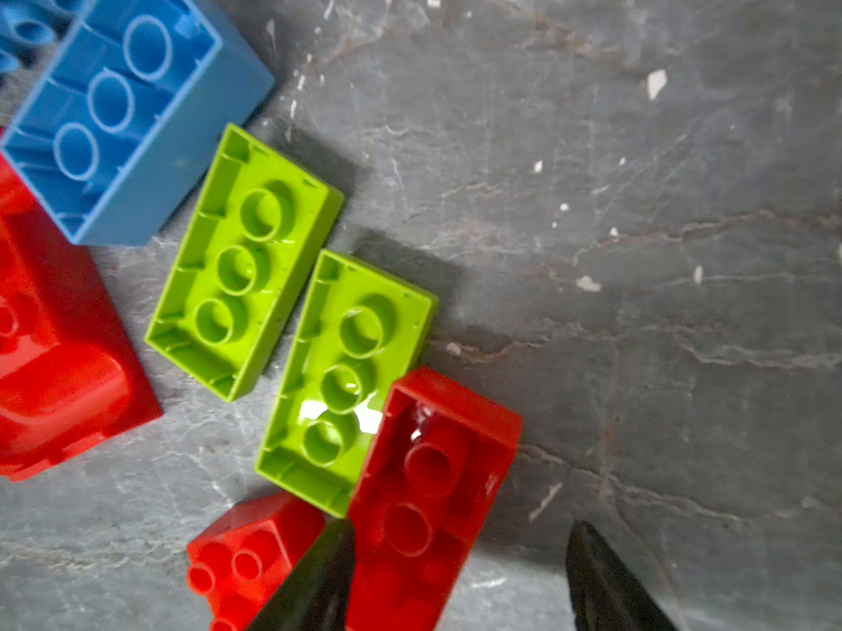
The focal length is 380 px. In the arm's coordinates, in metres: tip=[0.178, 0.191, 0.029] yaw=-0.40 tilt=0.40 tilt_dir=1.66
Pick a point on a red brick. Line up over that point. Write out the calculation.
Red brick: pixel (430, 498)
Where the gripper would land: (457, 537)
Error right in the picture ~ -0.006 m
Error up in the picture ~ 0.012 m
Picture right, in the arm's axes = (cos(yaw), sin(yaw)) = (cos(-0.40), sin(-0.40)) = (0.921, -0.389)
Picture up, in the arm's axes = (-sin(yaw), cos(yaw)) = (0.389, 0.921)
Move = error right * picture right + error up * picture up = -0.006 * (0.921, -0.389) + 0.012 * (0.389, 0.921) = (-0.001, 0.013) m
New position = tip + move = (0.178, 0.191) + (-0.001, 0.013) = (0.177, 0.204) m
Distance to move = sqrt((-0.001)**2 + 0.013**2) = 0.013 m
Lined up already (within 0.02 m)? 0.013 < 0.02, so yes
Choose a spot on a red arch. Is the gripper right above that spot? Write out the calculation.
Red arch: pixel (16, 344)
Where the gripper would land: (457, 537)
Error right in the picture ~ -0.132 m
Error up in the picture ~ 0.042 m
Picture right, in the arm's axes = (cos(yaw), sin(yaw)) = (cos(-0.40), sin(-0.40)) = (0.921, -0.389)
Picture up, in the arm's axes = (-sin(yaw), cos(yaw)) = (0.389, 0.921)
Move = error right * picture right + error up * picture up = -0.132 * (0.921, -0.389) + 0.042 * (0.389, 0.921) = (-0.105, 0.090) m
New position = tip + move = (0.178, 0.191) + (-0.105, 0.090) = (0.073, 0.281) m
Distance to move = sqrt((-0.105)**2 + 0.090**2) = 0.138 m
Lined up (within 0.02 m)? 0.138 >= 0.02, so no
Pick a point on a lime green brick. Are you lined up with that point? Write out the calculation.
Lime green brick: pixel (347, 374)
Where the gripper would land: (457, 537)
Error right in the picture ~ -0.033 m
Error up in the picture ~ 0.035 m
Picture right, in the arm's axes = (cos(yaw), sin(yaw)) = (cos(-0.40), sin(-0.40)) = (0.921, -0.389)
Picture up, in the arm's axes = (-sin(yaw), cos(yaw)) = (0.389, 0.921)
Move = error right * picture right + error up * picture up = -0.033 * (0.921, -0.389) + 0.035 * (0.389, 0.921) = (-0.017, 0.045) m
New position = tip + move = (0.178, 0.191) + (-0.017, 0.045) = (0.161, 0.236) m
Distance to move = sqrt((-0.017)**2 + 0.045**2) = 0.048 m
Lined up (within 0.02 m)? 0.048 >= 0.02, so no
